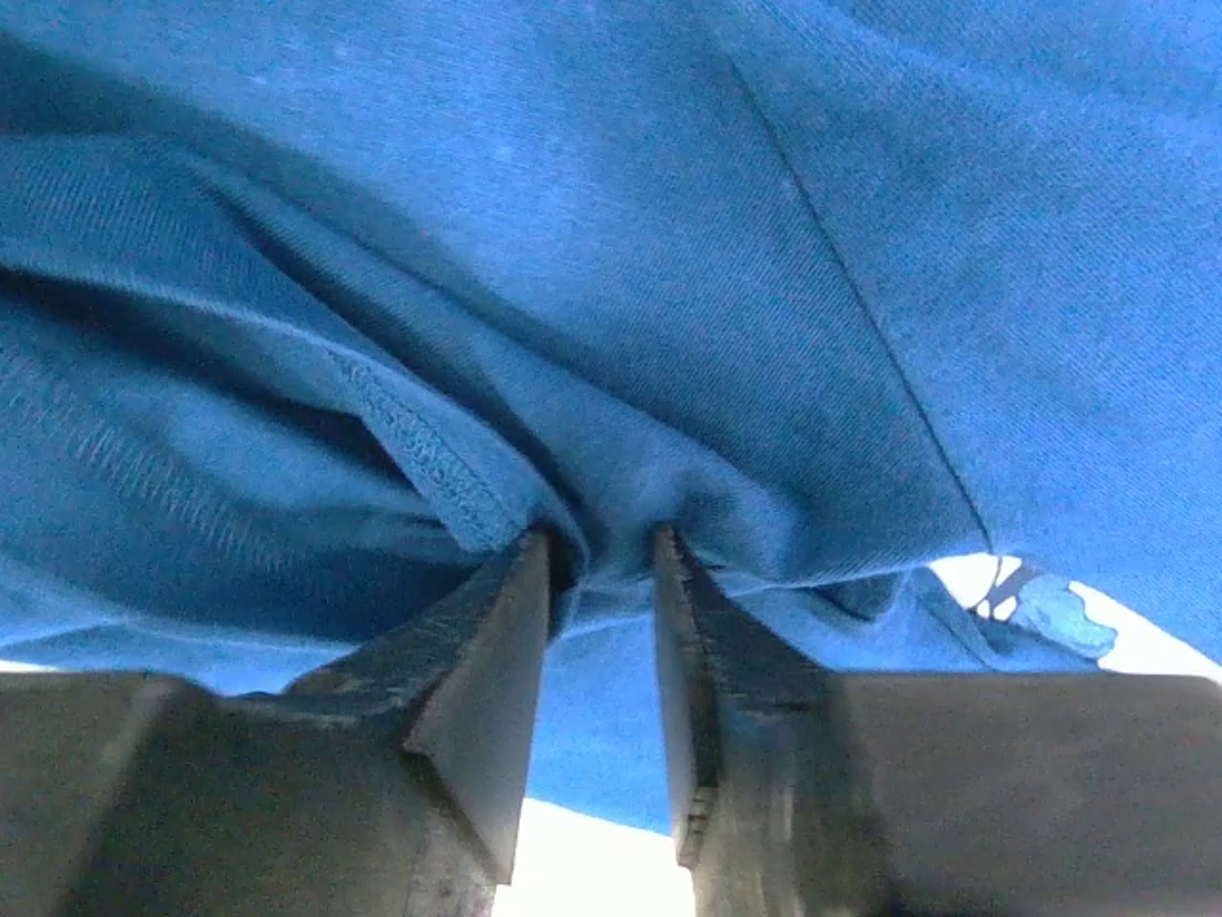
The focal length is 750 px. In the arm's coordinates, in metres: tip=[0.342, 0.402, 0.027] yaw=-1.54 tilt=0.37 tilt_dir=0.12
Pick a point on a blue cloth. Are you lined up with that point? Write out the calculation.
Blue cloth: at (833, 287)
Spot straight below the gripper: (599, 547)
Error right in the picture ≈ 0.040 m
Error up in the picture ≈ 0.054 m
Picture right, in the arm's axes = (cos(yaw), sin(yaw)) = (cos(-1.54), sin(-1.54)) = (0.031, -1.000)
Picture up, in the arm's axes = (-sin(yaw), cos(yaw)) = (1.000, 0.031)
Move = error right × picture right + error up × picture up = 0.040 × (0.031, -1.000) + 0.054 × (1.000, 0.031) = (0.055, -0.038) m
Goal = tip + move = (0.342, 0.402) + (0.055, -0.038) = (0.397, 0.364) m
Length of the move = √(0.055² + (-0.038)²) = 0.067 m
Lined up (within 0.02 m)? 0.067 ≥ 0.02, so no
